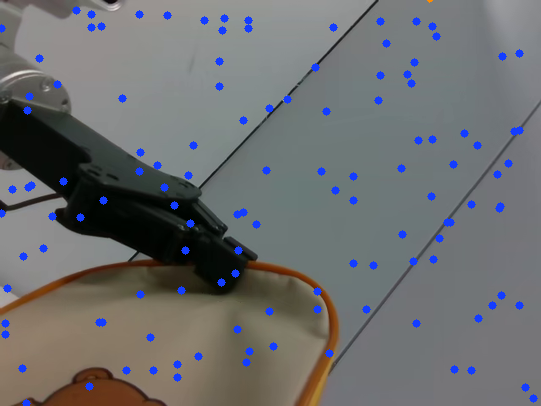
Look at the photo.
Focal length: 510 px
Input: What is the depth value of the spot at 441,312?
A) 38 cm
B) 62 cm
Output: B
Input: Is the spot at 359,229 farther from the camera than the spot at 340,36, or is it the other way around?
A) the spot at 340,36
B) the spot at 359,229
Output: A
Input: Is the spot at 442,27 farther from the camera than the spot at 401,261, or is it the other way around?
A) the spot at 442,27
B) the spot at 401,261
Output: A
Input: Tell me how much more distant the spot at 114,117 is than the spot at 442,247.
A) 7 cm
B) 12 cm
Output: B
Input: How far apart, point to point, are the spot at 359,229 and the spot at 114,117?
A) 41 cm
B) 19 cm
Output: A
